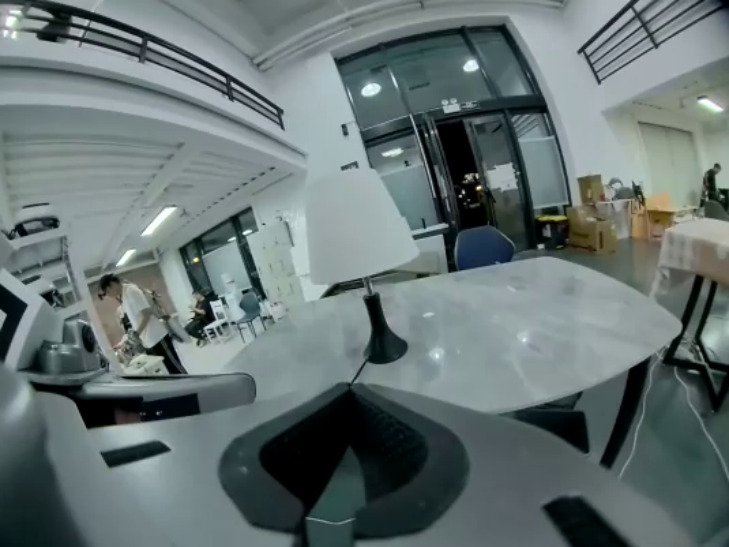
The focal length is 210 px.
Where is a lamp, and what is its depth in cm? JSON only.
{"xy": [363, 228], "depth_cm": 31.3}
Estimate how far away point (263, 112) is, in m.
2.679
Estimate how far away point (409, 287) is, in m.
0.810
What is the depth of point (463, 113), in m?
2.564
